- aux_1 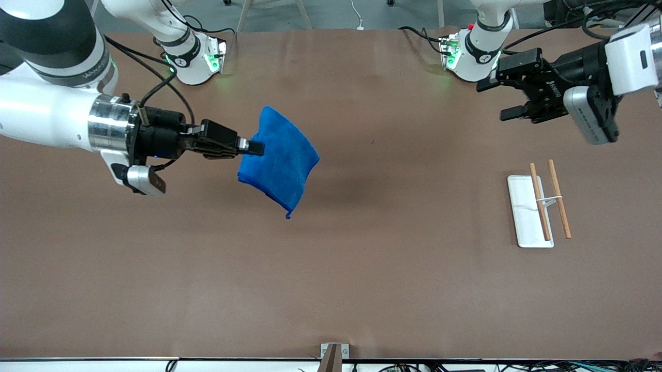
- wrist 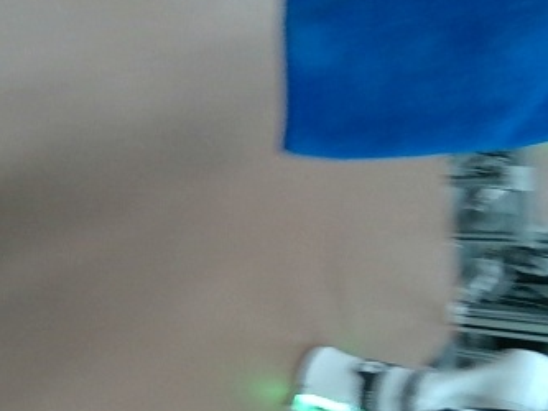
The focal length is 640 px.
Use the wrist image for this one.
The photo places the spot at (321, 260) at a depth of 119.3 centimetres.
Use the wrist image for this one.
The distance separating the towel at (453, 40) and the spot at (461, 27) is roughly 0.9 centimetres.
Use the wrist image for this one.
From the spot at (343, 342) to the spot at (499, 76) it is 87.6 centimetres.
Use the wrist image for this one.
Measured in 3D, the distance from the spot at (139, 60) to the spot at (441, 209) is 99.9 centimetres.
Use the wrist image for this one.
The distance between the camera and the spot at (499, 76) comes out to 45.3 centimetres.
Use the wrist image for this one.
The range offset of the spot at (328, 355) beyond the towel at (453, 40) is 71.0 centimetres.
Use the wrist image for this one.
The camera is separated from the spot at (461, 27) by 46.0 centimetres.
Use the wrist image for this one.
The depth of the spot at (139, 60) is 84.3 centimetres.
